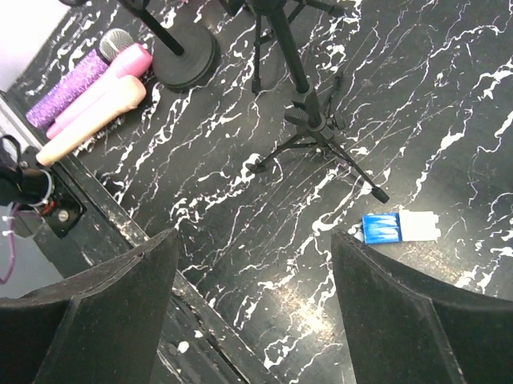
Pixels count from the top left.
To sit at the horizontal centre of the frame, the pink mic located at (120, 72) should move right.
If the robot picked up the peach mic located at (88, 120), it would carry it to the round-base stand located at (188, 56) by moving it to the right in the frame.
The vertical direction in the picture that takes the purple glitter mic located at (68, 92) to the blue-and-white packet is down.
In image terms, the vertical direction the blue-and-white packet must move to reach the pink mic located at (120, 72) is up.
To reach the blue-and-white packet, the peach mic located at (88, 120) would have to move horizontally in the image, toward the right.
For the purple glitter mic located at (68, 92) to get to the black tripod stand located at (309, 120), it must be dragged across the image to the right.
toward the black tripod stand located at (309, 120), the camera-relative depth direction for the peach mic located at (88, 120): closer
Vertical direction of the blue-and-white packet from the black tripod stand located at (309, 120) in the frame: down
